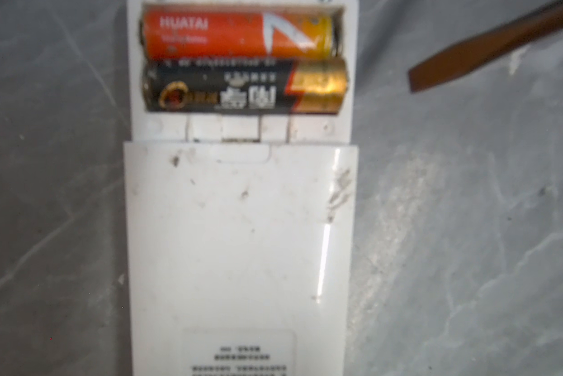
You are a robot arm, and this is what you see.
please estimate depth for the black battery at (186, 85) around 6.9 centimetres
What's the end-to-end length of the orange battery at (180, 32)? around 4.5 centimetres
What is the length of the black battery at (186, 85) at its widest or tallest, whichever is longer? around 4.6 centimetres
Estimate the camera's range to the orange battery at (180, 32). around 6.8 centimetres
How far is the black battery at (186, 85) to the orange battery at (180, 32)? around 1.1 centimetres
